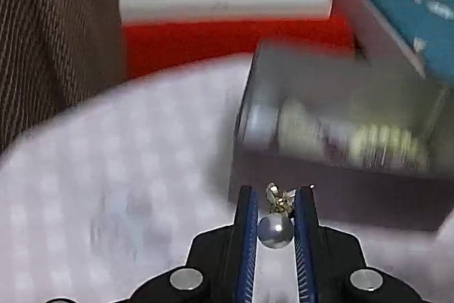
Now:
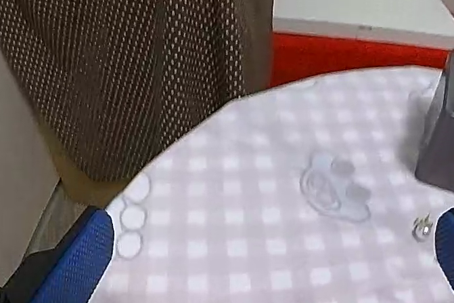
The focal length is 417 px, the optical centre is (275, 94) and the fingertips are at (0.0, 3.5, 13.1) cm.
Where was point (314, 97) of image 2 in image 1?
[111, 119]
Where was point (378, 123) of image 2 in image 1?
[185, 141]
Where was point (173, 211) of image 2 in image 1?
out of view
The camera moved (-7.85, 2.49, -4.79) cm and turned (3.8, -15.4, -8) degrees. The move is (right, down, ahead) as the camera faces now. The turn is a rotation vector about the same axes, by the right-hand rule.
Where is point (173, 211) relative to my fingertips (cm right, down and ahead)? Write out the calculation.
Match in image 1: out of view, so can't triangulate
Depth by eye ≈ 26.2 cm
Right of the camera ≈ -6.7 cm
Down from the camera ≈ 7.7 cm
From the fingertips = (right, down, depth) − fingertips = (-6.7, 7.7, 26.2) − (0.0, 3.5, 13.1) = (-6.7, 4.2, 13.1) cm
Between the fingers? no
